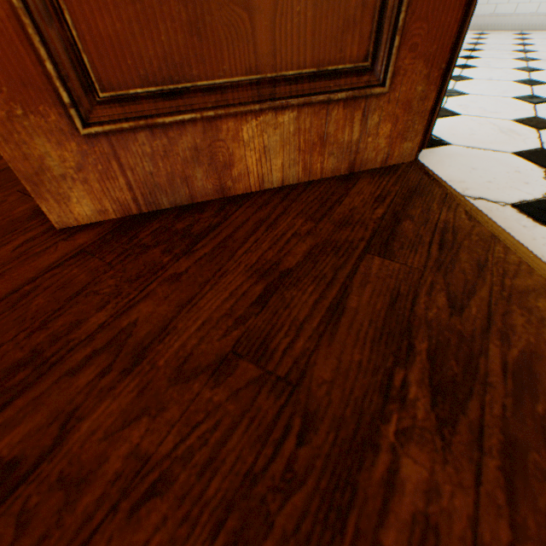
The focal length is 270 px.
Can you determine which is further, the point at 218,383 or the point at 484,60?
the point at 484,60

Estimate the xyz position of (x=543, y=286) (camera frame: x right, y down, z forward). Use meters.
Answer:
(0.59, 0.03, 0.60)

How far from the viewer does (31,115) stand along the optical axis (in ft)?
2.09

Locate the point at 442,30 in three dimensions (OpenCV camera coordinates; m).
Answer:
(0.47, -0.68, 0.77)

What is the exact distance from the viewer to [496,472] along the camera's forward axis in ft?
1.23

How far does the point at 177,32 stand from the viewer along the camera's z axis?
0.61 meters

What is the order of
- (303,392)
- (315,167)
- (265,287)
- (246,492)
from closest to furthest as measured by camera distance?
(246,492) < (303,392) < (265,287) < (315,167)

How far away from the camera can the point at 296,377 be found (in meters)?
0.48

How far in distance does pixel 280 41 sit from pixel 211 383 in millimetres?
796

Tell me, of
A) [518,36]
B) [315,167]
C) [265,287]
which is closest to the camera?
[265,287]

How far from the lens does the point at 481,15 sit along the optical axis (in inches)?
136

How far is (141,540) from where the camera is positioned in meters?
0.34

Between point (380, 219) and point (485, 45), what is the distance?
3448 millimetres

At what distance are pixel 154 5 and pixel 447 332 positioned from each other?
89 cm

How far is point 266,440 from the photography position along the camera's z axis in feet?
1.36

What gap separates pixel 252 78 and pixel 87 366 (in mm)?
763

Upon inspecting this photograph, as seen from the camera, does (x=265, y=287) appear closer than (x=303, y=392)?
No

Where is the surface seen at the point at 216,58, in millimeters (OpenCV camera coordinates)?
(-136, -516, 657)

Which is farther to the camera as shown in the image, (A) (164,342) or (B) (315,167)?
(B) (315,167)

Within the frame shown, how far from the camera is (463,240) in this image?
2.34ft

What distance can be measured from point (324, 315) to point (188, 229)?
48 cm

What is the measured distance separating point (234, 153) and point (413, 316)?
0.66 metres

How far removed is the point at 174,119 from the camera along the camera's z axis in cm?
71
